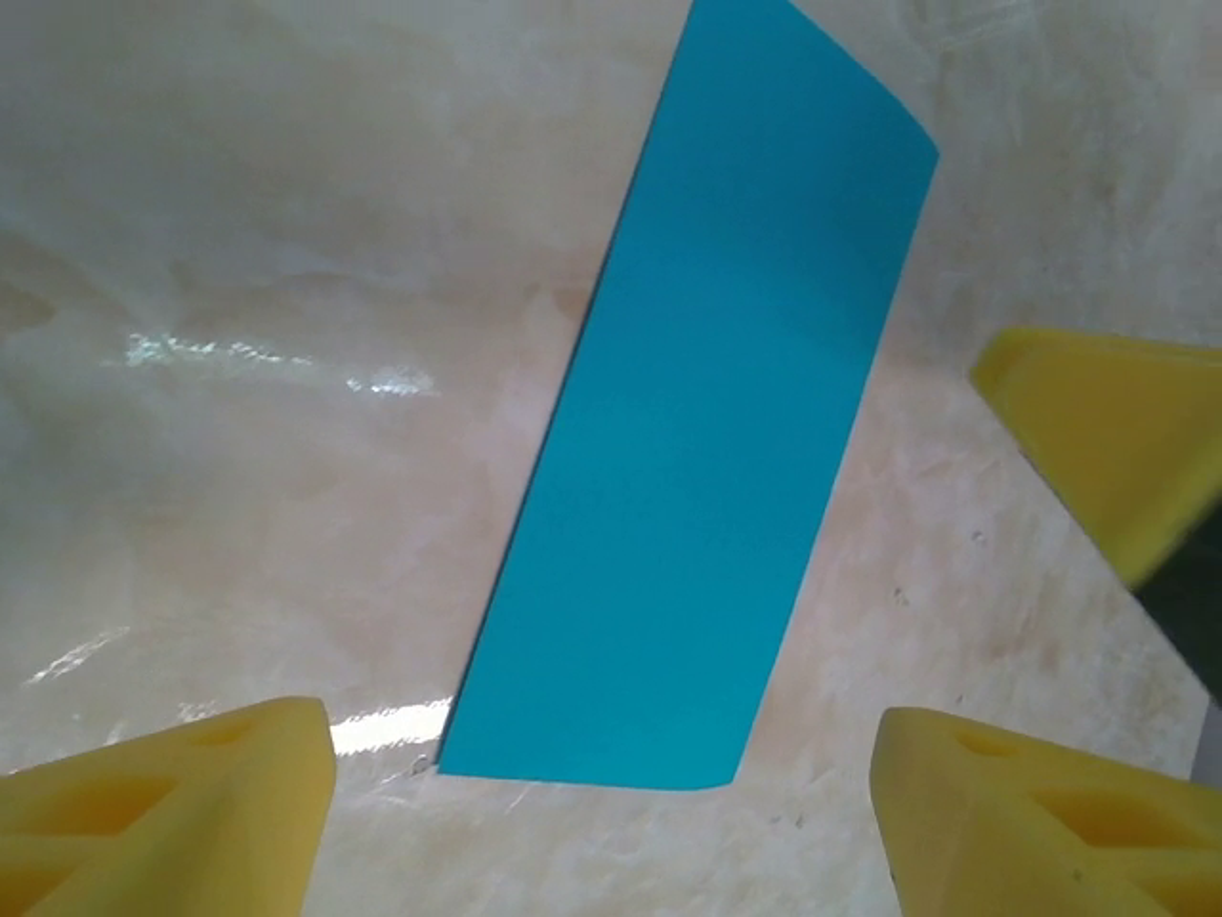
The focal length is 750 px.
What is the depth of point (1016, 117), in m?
0.25
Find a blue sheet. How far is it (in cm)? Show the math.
Position in the image: (652, 577)
Edges: (580, 782), (831, 43)
Size in pixels = √((831 − 580)² + (782 − 43)²) = 780 px
Physical size ≈ 19.7 cm
Depth = focal length × physical size / size in pixels = 750 × 19.7 / 780 = 18.9 cm
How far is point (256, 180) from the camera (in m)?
0.12
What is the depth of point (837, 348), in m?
0.21
